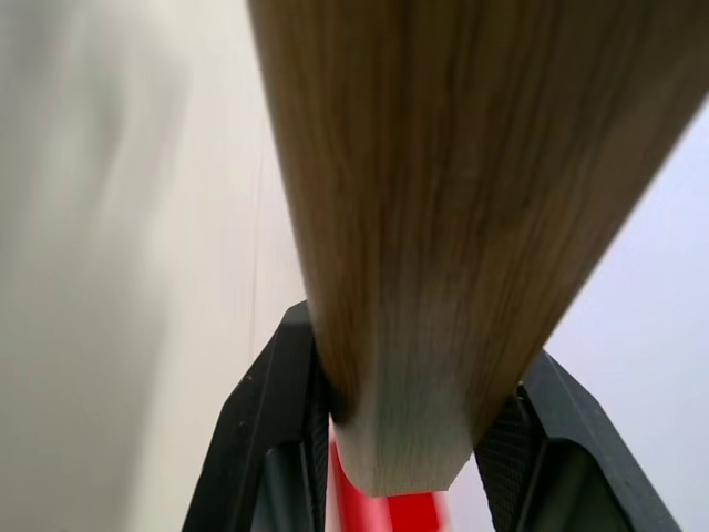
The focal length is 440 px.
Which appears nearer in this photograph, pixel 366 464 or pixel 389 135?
pixel 389 135

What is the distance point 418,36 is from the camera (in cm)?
3.7

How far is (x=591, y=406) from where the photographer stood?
64 millimetres

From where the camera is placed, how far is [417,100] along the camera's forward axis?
40mm

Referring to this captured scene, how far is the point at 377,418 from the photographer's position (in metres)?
0.070

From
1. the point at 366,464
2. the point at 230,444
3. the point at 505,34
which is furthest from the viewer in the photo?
the point at 366,464

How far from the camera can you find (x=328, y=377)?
0.224 ft

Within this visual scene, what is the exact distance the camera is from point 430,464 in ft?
0.284

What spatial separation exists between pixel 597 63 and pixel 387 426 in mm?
57

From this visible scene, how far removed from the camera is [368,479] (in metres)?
0.093

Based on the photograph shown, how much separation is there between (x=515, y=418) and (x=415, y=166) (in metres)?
0.042

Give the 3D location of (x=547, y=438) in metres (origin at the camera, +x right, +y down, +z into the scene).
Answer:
(0.027, 0.023, 0.058)

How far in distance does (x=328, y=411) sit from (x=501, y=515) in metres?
0.033

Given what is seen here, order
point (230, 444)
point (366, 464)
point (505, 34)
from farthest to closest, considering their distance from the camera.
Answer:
1. point (366, 464)
2. point (230, 444)
3. point (505, 34)

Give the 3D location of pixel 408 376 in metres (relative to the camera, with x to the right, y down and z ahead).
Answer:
(0.008, 0.016, 0.061)

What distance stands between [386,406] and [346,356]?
0.042 ft

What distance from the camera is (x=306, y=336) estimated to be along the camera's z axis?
0.244 ft

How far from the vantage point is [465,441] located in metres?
0.077

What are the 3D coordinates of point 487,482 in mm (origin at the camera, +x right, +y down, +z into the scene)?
(25, 38, 77)

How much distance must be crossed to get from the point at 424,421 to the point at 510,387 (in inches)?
0.58

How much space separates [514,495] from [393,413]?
0.070ft

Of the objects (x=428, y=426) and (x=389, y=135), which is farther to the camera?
(x=428, y=426)
